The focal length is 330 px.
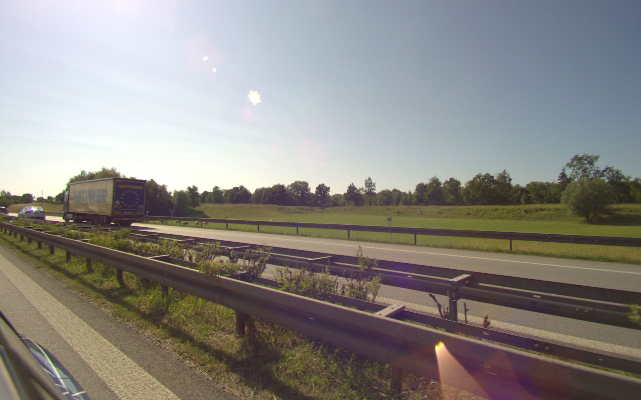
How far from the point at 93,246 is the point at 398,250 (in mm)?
10724

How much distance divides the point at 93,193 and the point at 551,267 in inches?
1368

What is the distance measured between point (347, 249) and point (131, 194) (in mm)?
20762

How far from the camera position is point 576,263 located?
10.1 m

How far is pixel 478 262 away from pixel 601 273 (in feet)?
9.15

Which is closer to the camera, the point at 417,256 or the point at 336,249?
the point at 417,256

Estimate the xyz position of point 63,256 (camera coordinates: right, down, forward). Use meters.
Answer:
(-7.32, 1.64, 9.69)

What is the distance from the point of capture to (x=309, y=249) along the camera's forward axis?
12748 millimetres

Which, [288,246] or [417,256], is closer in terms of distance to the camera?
[417,256]

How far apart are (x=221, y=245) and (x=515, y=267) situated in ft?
34.6

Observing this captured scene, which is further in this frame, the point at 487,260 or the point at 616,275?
the point at 487,260

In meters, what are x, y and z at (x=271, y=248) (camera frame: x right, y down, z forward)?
(-1.72, 1.89, 12.95)

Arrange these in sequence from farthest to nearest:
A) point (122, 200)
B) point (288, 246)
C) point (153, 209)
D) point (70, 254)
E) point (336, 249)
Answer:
1. point (153, 209)
2. point (122, 200)
3. point (288, 246)
4. point (336, 249)
5. point (70, 254)

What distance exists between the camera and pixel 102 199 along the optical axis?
28990 millimetres

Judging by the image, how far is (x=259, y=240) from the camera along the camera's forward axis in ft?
56.4

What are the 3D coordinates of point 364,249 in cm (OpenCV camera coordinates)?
(195, 197, 1342)

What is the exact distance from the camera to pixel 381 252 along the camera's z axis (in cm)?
1227

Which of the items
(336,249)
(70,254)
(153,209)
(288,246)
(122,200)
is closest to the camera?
(70,254)

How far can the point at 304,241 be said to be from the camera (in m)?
17.4

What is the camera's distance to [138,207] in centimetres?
2679

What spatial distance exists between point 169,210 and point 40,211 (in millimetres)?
12543

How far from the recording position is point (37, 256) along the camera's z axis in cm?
988

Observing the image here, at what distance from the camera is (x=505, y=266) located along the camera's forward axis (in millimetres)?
9223
